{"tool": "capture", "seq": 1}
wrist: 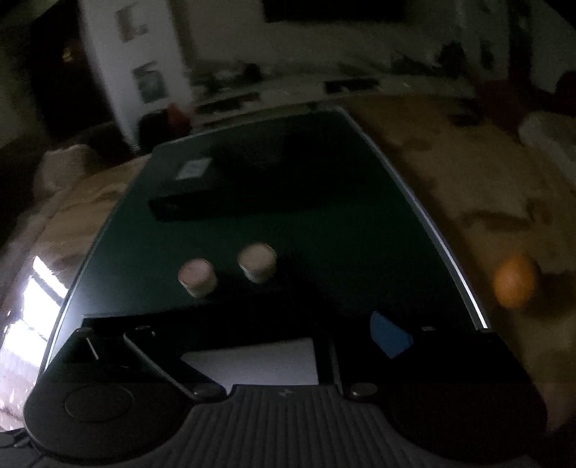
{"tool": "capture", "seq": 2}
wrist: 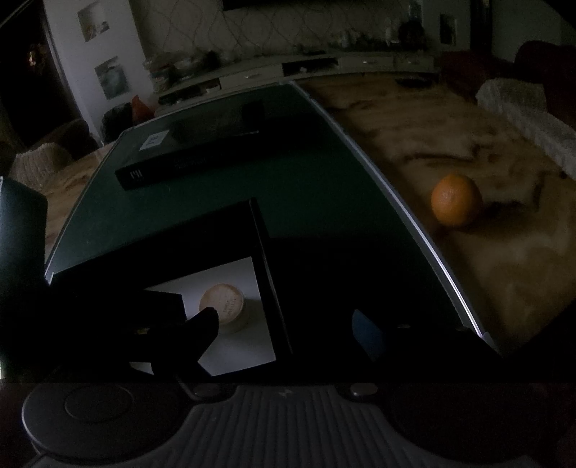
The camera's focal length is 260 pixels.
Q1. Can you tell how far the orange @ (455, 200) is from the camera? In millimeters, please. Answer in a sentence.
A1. It's roughly 244 mm from the lens.

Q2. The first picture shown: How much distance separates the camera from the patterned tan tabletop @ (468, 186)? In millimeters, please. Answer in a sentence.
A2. The depth is 382 mm.

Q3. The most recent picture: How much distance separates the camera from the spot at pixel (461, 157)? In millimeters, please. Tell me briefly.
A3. Roughly 372 mm.

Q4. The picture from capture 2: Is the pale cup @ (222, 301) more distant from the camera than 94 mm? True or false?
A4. true

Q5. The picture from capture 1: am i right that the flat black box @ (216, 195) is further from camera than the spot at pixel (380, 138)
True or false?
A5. false

